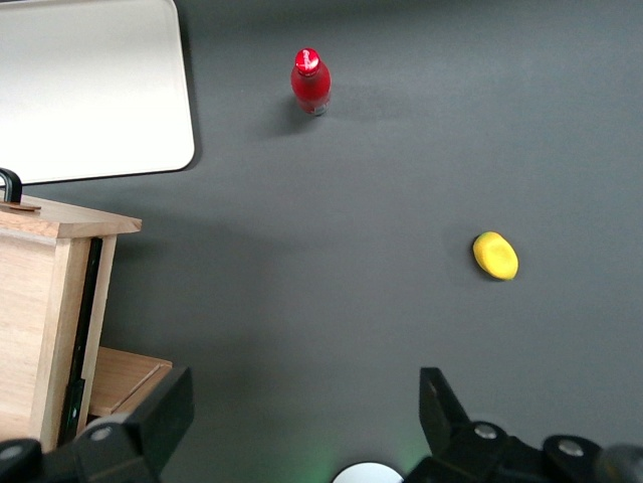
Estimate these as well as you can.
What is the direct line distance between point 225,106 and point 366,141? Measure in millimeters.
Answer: 232 mm.
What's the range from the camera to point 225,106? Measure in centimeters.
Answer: 61.6 cm.
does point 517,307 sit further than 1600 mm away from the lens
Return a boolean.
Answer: False
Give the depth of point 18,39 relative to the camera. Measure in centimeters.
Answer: 60.1 cm.
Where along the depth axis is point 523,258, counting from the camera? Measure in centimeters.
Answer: 64.9 cm.
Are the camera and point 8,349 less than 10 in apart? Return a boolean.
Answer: False
